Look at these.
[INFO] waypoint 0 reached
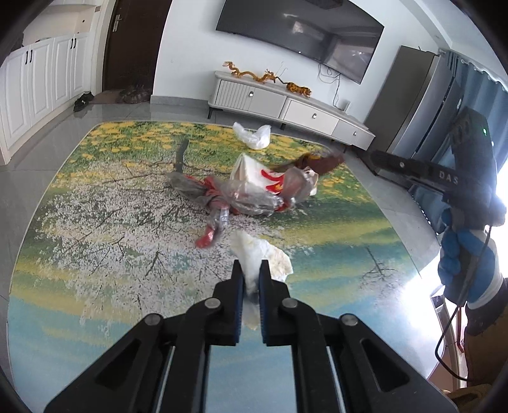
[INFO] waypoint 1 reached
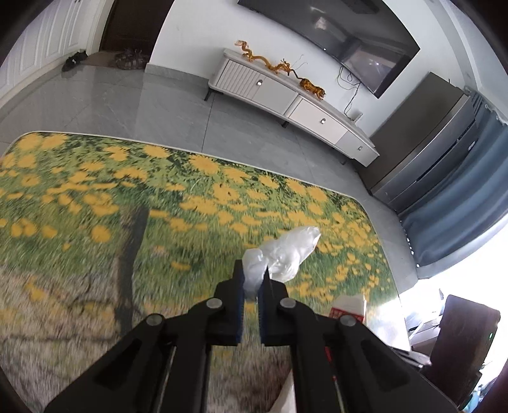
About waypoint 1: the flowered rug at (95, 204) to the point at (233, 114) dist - 137 cm
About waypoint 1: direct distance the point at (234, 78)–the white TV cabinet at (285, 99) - 41 cm
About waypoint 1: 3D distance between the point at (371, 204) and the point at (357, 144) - 62 cm
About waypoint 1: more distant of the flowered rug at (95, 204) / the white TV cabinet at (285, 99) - the white TV cabinet
